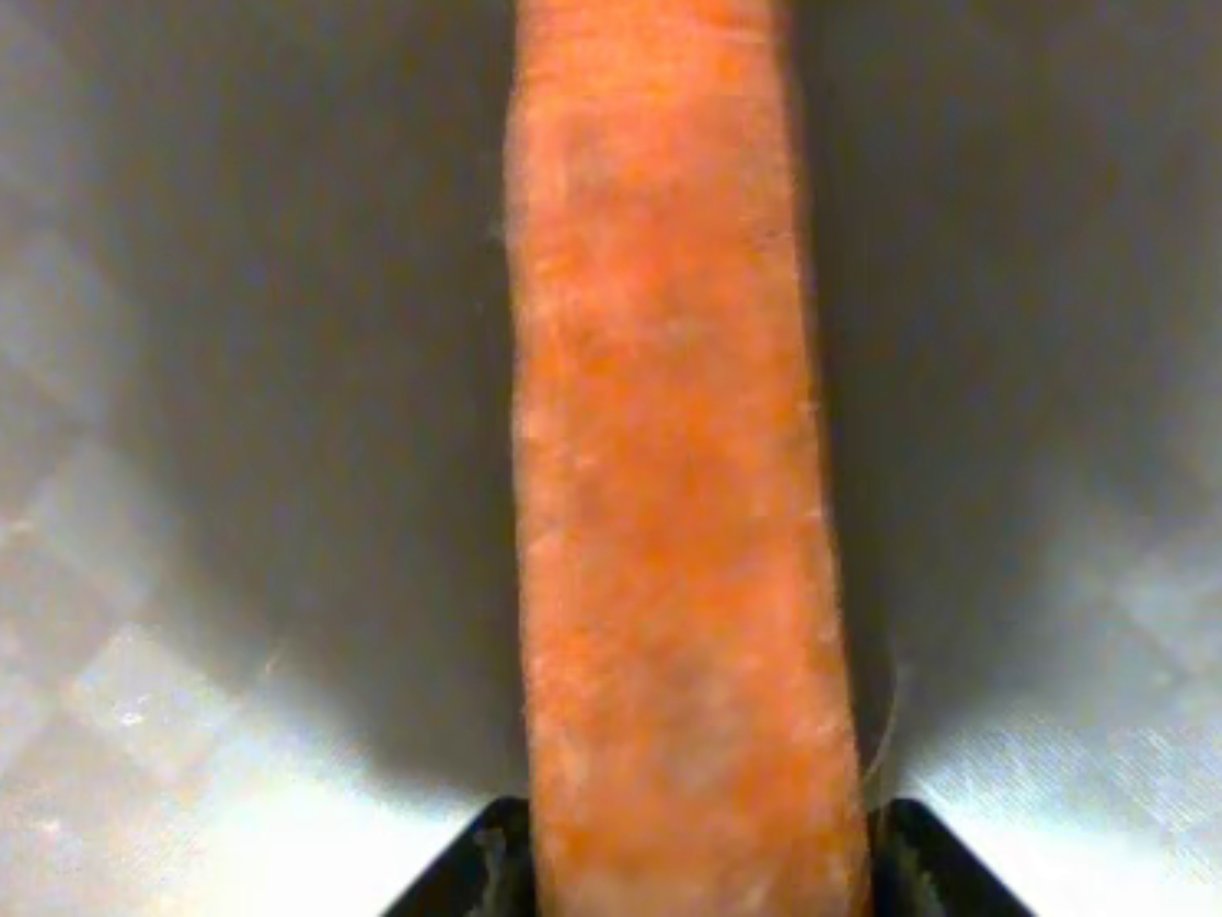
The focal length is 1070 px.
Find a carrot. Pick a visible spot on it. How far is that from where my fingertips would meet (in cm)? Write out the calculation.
Where the fingertips would meet: at (685, 857), depth ≈ 9.5 cm
Carrot: at (691, 721), depth ≈ 7.6 cm
Ahead = object depth - fingertip depth = 7.6 - 9.5 = -1.9 cm
Right of the fingertips ≈ 0.1 cm
Down from the fingertips ≈ -1.6 cm
Total distance = sqrt(ahead^2 + right^2 + down^2) = sqrt((-1.9)^2 + 0.1^2 + (-1.6)^2) = 2.5 cm
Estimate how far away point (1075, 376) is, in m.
0.090
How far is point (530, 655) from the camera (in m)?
0.081
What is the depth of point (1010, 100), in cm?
8.3
